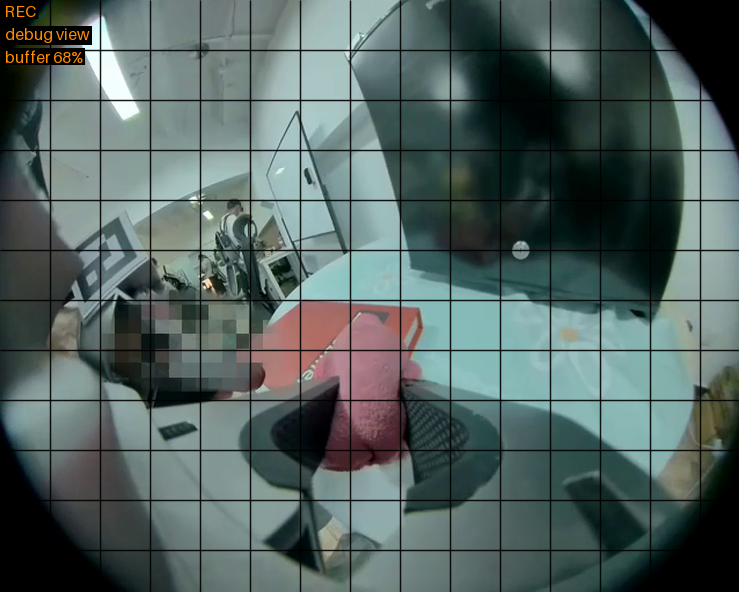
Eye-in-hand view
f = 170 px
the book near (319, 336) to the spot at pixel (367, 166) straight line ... 120 cm
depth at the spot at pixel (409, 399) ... 9 cm
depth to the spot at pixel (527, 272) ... 18 cm
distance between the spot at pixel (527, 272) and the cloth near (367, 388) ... 24 cm
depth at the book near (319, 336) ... 23 cm
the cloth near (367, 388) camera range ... 9 cm
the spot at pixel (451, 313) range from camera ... 24 cm
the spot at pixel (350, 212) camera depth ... 138 cm
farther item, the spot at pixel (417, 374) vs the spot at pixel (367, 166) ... the spot at pixel (367, 166)
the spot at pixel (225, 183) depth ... 199 cm
